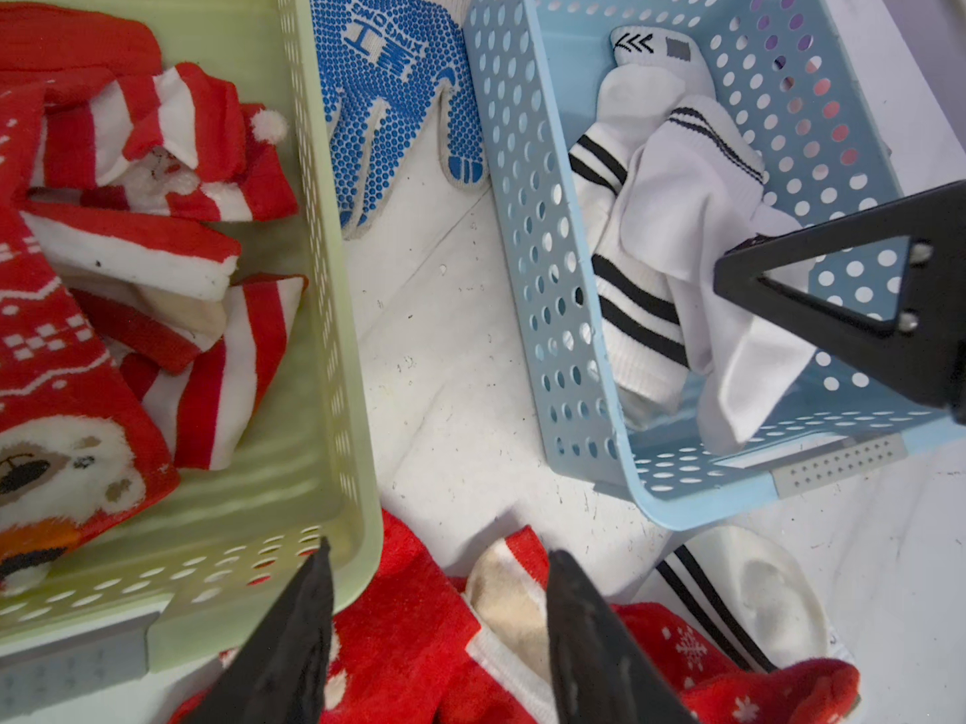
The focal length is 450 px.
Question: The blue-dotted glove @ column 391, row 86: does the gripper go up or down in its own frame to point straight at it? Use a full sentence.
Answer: For pointing at the blue-dotted glove @ column 391, row 86, the required vertical shift in the gripper frame is up.

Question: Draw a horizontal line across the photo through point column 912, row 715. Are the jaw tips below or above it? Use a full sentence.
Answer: In the photo, the jaw tips are above point column 912, row 715.

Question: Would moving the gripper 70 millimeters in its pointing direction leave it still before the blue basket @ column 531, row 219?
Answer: Yes

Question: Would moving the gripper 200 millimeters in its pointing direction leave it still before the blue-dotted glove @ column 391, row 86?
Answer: Yes

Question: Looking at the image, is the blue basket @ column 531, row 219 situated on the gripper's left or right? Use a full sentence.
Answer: To line up with the blue basket @ column 531, row 219, the gripper must shift right.

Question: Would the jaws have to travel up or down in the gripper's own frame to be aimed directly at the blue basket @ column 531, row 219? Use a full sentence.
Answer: For pointing at the blue basket @ column 531, row 219, the required vertical shift in the tool frame is up.

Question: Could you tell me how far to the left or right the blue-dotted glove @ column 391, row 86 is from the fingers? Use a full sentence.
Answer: The off-center distance of the blue-dotted glove @ column 391, row 86 from the gripper centerline is 3.3 centimeters left.

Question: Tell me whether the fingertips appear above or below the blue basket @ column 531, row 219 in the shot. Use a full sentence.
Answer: The fingertips appear below the blue basket @ column 531, row 219 in the shot.

